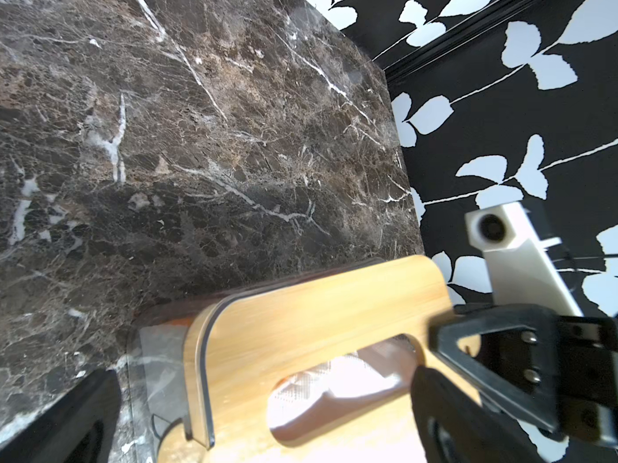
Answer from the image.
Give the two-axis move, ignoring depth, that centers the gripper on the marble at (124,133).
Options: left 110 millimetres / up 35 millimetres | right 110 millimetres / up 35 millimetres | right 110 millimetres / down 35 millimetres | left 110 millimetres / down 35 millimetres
left 110 millimetres / up 35 millimetres
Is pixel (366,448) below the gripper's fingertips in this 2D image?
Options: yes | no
yes
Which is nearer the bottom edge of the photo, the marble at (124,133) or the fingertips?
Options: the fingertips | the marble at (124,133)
the fingertips
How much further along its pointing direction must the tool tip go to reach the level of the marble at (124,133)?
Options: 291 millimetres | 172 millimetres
172 millimetres
